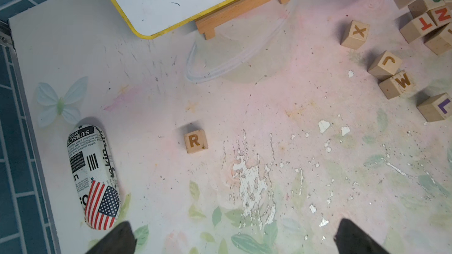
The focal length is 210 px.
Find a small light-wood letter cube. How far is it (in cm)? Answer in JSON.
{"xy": [386, 64], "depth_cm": 33.1}
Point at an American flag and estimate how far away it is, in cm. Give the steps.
Pixel: (102, 208)
Edge pixels: (87, 202), (117, 210)
Size in pixels = √((117 - 87)² + (210 - 202)²) = 31 px
True size ≈ 4.9 cm
Depth = focal length × true size / size in pixels = 210 × 4.9 / 31 = 33.2 cm
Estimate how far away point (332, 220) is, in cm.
32.2
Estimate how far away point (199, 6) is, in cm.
33.6
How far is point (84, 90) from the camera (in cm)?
39.4
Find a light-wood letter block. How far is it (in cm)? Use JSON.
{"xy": [196, 143], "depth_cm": 32.9}
